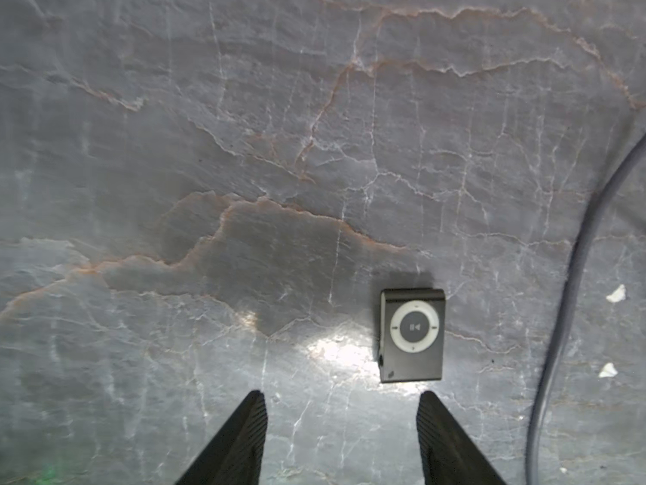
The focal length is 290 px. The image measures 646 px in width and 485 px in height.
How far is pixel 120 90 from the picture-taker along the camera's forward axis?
114 millimetres

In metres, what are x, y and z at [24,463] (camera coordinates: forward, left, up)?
(0.135, 0.132, -0.092)

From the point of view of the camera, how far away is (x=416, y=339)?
125mm

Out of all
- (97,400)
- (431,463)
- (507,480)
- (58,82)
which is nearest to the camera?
(431,463)

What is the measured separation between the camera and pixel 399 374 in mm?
128

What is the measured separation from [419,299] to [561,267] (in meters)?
0.08

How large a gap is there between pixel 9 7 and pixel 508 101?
0.19 m

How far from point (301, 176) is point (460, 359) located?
0.376ft

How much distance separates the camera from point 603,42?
122 mm

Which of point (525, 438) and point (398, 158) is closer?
point (398, 158)

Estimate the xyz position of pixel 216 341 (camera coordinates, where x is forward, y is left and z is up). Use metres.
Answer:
(0.133, 0.048, -0.042)

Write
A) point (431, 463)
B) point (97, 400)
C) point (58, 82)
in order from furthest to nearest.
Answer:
1. point (97, 400)
2. point (58, 82)
3. point (431, 463)

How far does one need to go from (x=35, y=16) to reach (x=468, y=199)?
181 millimetres

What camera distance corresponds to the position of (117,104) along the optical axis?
0.12 meters

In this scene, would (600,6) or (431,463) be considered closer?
(431,463)

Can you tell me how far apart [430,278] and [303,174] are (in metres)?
0.07

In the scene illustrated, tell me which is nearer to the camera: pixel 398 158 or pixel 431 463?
pixel 431 463

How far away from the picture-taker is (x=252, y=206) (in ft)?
0.41

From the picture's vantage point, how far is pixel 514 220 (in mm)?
132

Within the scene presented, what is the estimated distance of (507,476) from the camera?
0.508 feet

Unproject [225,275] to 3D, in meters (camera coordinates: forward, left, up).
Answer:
(0.128, 0.042, -0.014)

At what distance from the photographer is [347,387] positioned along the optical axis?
0.14 m

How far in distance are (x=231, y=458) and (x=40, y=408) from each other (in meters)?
0.12
